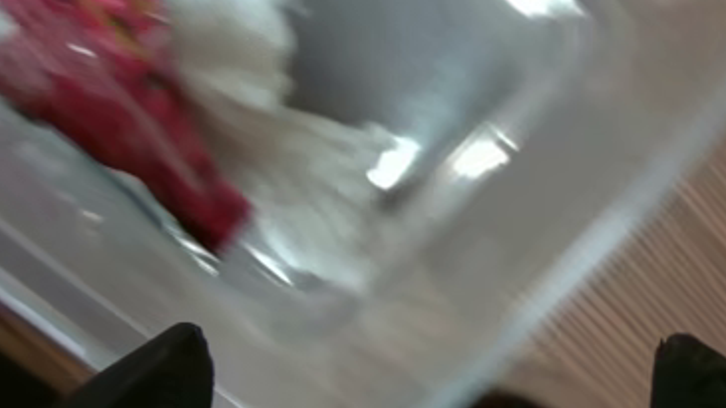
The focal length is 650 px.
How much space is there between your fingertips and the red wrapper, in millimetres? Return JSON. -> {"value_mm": 169}
